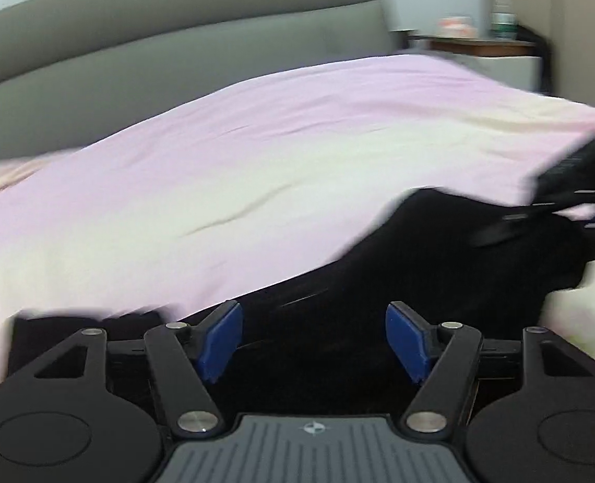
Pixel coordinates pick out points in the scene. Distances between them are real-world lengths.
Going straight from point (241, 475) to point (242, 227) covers 0.404 metres.
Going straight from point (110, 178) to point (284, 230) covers 0.368 metres.
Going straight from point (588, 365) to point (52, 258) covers 0.533 metres.
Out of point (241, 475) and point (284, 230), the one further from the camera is point (284, 230).
